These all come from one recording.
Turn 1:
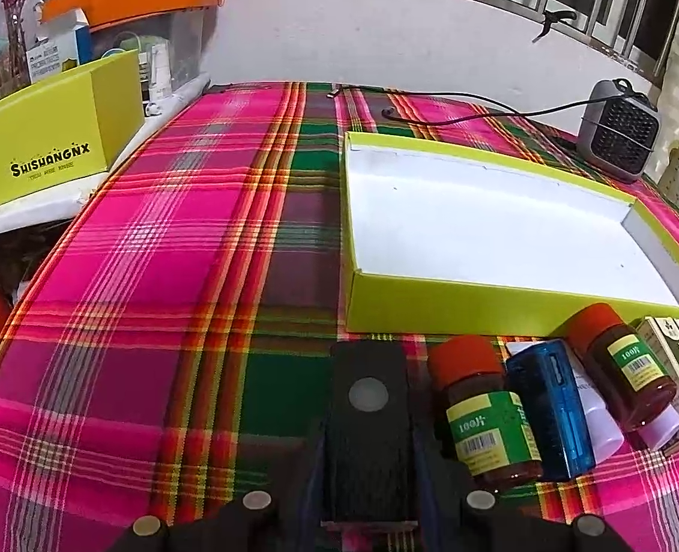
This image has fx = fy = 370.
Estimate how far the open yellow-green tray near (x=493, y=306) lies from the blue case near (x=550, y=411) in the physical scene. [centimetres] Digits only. 5.6
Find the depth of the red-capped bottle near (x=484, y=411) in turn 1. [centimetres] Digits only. 10.1
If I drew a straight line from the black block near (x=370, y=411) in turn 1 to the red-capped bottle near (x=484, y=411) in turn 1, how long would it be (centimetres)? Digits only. 3.6
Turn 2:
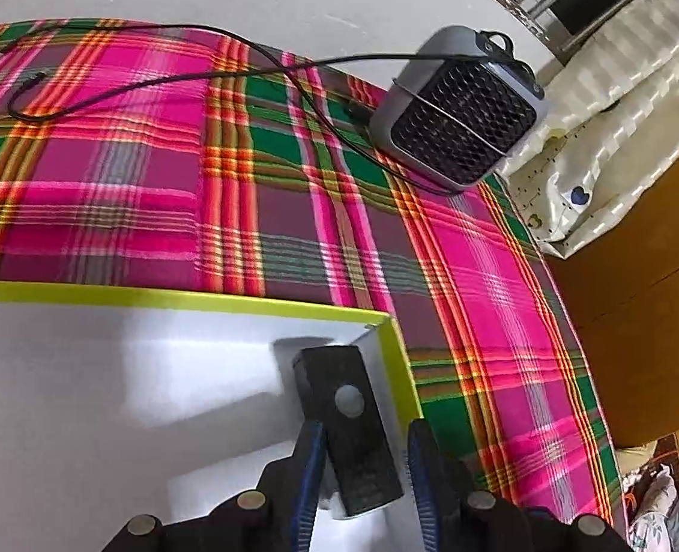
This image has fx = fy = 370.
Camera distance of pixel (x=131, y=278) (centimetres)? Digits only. 14.5
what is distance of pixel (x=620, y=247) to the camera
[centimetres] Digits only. 80.0
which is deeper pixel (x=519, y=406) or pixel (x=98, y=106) pixel (x=519, y=406)
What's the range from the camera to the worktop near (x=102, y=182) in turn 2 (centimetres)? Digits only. 16.2
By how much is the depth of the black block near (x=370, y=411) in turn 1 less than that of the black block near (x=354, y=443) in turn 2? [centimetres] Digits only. 2.0
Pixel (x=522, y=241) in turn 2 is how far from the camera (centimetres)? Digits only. 37.8
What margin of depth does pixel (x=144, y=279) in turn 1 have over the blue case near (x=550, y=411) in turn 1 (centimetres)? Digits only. 7.1
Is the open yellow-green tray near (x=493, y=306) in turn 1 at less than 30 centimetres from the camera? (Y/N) Y
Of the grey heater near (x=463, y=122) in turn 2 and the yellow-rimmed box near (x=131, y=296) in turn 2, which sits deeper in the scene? grey heater
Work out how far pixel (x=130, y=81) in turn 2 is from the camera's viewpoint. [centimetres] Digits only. 21.3
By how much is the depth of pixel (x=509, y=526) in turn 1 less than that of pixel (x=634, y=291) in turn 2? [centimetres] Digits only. 71.0
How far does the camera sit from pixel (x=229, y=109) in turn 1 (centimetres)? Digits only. 40.5
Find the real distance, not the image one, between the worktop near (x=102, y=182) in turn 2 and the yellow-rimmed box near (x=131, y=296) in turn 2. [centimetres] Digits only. 9.6
